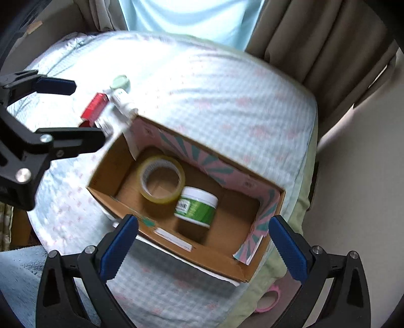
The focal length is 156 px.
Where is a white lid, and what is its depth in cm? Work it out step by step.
Position in the image: (199, 195)
Edges: (183, 189), (217, 202)
Apparent span = √((217 − 183)² + (202 − 189)²) = 36 px
True span ≈ 6.4 cm
Distance = focal length × true span / apparent span = 156 × 6.4 / 36 = 27.7 cm
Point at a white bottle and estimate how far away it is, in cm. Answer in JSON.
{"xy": [121, 100], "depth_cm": 36.1}
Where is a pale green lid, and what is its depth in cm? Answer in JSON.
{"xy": [121, 82], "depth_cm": 37.9}
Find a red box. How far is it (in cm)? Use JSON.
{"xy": [95, 111], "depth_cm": 34.5}
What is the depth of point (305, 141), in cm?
38.6
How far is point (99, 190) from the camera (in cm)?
24.7
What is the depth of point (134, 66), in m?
0.441
